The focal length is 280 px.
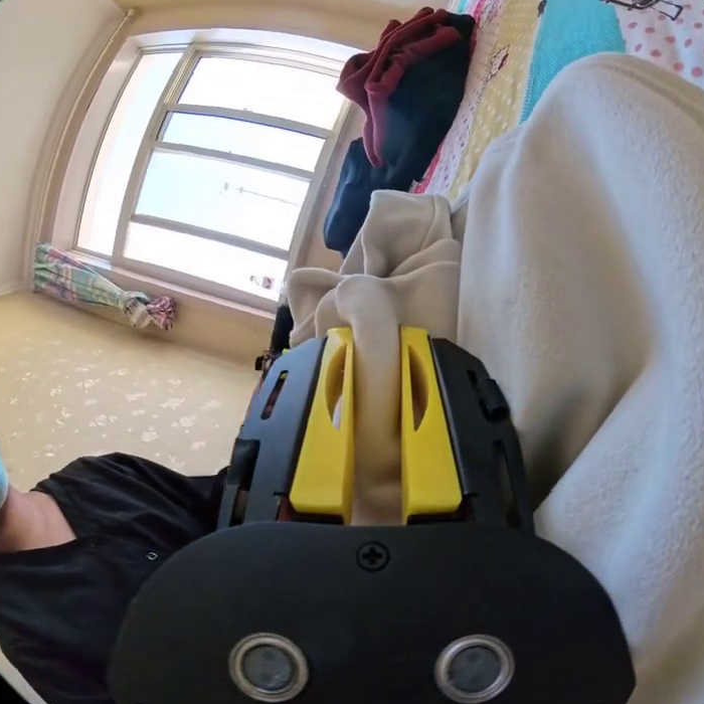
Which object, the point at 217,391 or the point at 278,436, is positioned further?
the point at 217,391

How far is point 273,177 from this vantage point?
144.0cm

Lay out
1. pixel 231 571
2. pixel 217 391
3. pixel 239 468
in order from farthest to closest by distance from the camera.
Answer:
pixel 217 391, pixel 239 468, pixel 231 571

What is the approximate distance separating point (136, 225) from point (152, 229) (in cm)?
14.7

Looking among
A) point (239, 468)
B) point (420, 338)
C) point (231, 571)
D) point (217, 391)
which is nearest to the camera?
point (231, 571)

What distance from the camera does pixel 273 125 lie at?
1.308 metres

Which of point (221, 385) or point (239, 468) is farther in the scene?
point (221, 385)

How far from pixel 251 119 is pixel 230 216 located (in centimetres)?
62.1

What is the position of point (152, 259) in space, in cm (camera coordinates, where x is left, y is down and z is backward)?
(133.7, -58.8, -155.7)

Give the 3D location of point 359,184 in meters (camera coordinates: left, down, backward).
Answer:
(-0.012, -0.382, -0.577)

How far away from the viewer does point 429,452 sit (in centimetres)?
7.0

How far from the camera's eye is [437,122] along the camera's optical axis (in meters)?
0.356

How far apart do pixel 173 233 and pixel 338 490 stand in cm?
200.5

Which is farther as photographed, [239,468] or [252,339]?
[252,339]

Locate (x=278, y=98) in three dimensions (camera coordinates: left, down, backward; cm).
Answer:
(47.9, -150.8, -125.0)

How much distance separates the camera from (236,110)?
1.256 meters

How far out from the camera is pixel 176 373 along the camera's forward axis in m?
1.276

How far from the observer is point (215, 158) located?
1.363 meters

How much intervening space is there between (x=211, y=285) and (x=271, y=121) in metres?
1.055

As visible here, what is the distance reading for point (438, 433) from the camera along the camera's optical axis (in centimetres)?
7.4

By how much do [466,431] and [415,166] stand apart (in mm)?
537

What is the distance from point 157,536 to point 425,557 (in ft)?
1.397

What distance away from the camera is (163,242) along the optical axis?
1530 millimetres
